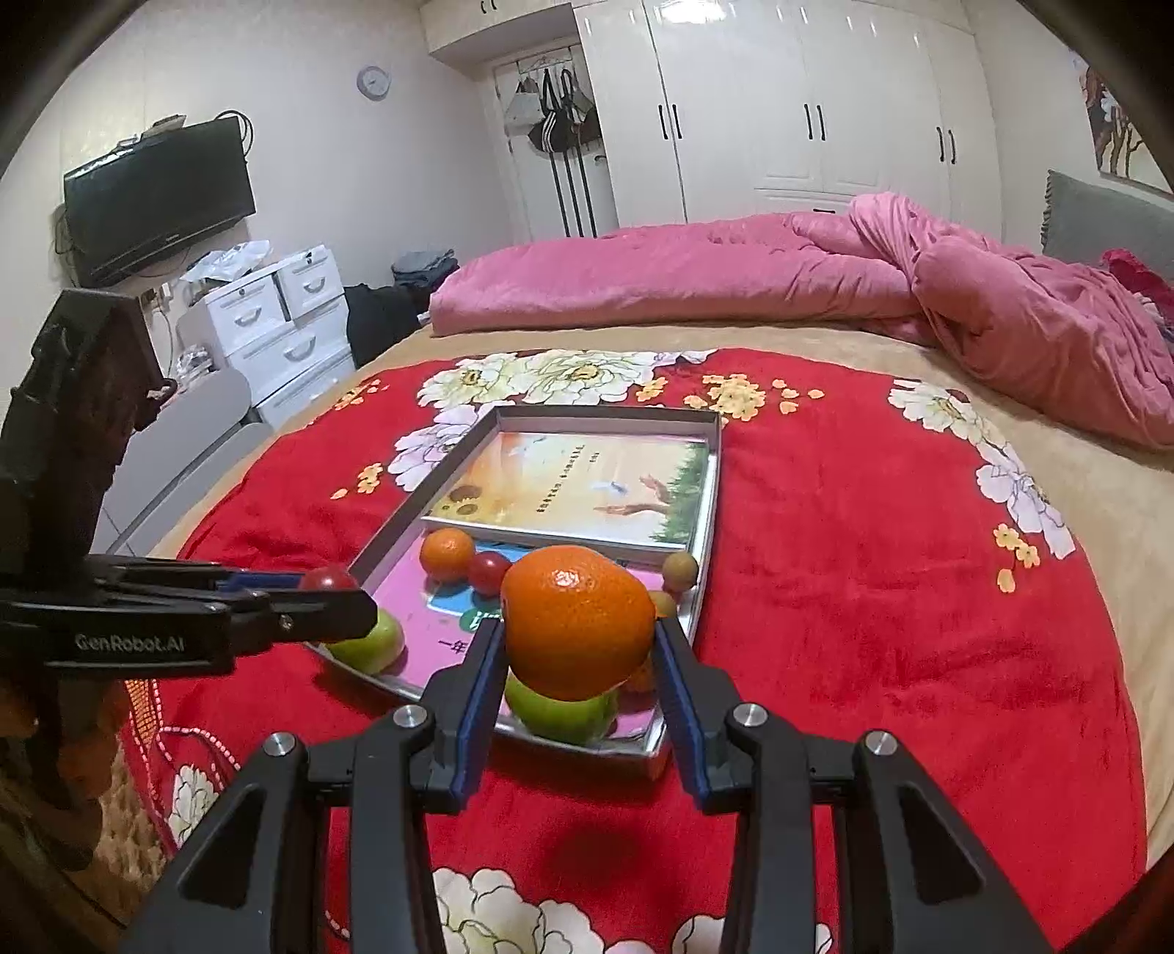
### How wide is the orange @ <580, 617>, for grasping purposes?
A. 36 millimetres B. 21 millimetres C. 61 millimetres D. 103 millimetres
A

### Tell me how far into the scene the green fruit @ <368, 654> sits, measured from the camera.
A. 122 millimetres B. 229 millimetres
B

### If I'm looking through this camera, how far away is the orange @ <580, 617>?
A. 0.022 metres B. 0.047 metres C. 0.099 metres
C

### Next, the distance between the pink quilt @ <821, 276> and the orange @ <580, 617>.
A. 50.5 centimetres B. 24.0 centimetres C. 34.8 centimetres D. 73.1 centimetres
D

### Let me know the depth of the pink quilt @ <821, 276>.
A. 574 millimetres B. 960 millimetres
A

